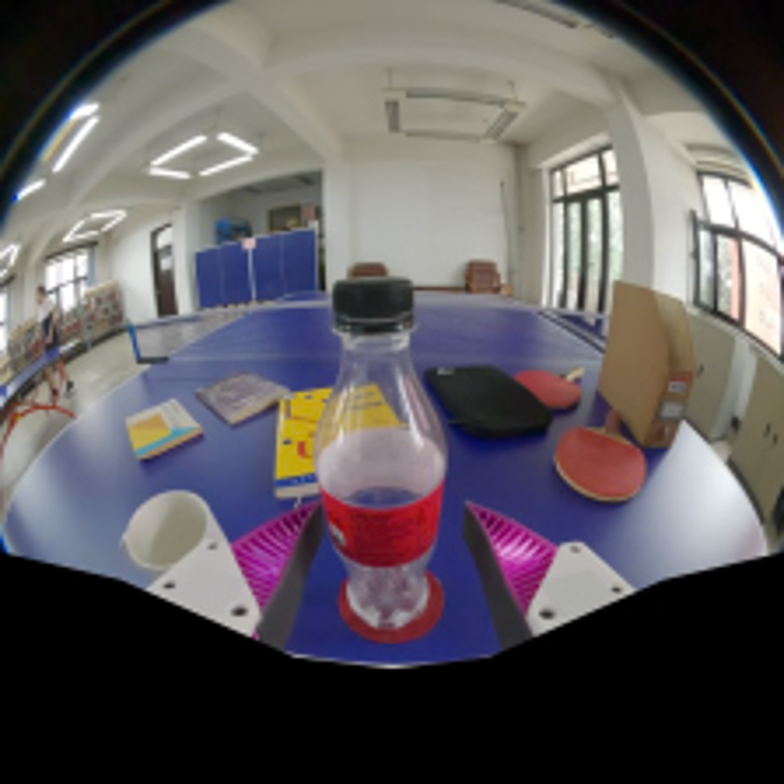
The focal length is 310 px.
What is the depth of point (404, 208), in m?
5.216
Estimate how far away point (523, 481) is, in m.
0.355
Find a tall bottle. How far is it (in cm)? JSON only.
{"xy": [379, 449], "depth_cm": 11.6}
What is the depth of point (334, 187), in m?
4.746
